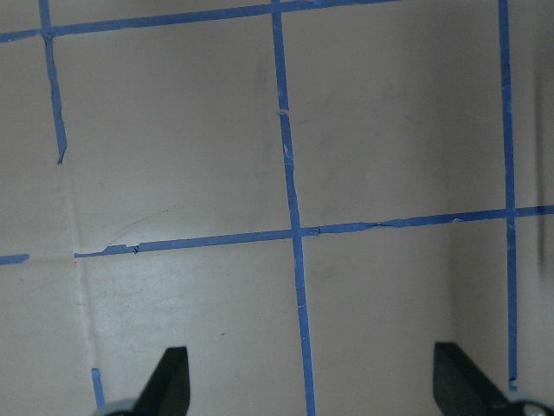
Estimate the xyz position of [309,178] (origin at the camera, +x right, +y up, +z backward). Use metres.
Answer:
(0.033, 0.032, -0.439)

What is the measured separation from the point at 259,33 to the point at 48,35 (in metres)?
0.22

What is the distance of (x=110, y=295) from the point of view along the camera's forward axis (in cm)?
45.6

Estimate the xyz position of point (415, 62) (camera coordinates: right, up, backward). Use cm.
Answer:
(14.3, 15.3, -42.3)

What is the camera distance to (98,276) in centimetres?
45.4

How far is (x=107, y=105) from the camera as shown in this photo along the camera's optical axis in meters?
0.43

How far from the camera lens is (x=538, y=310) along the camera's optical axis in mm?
455

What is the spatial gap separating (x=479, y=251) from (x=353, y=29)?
0.911 ft

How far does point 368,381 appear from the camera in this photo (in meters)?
0.47

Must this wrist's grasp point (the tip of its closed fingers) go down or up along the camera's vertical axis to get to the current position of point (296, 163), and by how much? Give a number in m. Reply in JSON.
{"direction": "up", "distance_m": 0.106}

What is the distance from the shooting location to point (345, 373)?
46.6cm

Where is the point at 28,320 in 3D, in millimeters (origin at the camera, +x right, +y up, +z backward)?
(-287, -129, -460)

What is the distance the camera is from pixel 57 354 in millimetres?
465

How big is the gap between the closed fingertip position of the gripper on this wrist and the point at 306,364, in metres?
0.33

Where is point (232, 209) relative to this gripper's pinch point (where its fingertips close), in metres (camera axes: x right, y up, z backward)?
(-0.063, 0.056, -0.283)

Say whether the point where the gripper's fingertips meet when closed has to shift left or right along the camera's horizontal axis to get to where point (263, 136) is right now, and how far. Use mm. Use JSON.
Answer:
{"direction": "left", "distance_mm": 28}

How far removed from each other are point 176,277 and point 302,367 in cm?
17.8

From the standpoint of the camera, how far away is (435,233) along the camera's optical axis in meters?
0.45

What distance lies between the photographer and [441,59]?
0.42m

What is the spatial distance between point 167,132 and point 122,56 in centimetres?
9.0

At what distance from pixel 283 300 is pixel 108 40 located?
1.106 ft

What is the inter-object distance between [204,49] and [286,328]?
1.041ft
